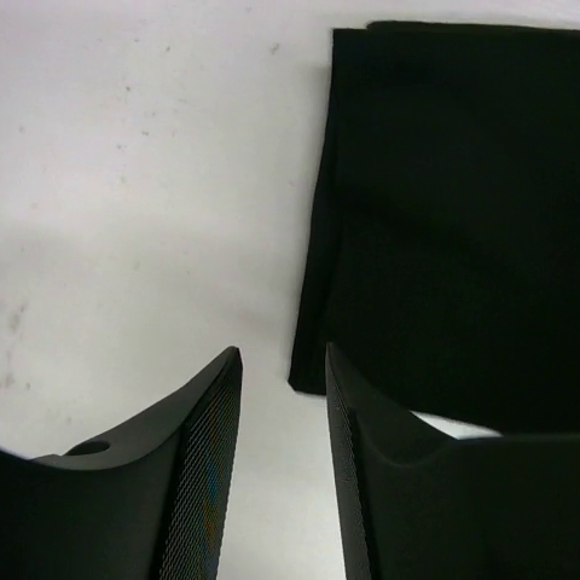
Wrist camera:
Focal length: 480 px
**Relative to where the hand is now, is the folded black T-shirt at (x=502, y=218) left or right?
a) left
b) right**
b

**Tell me the distance from the viewpoint to the folded black T-shirt at (x=502, y=218).
a) 13 cm
b) 21 cm
c) 35 cm
d) 57 cm**
b

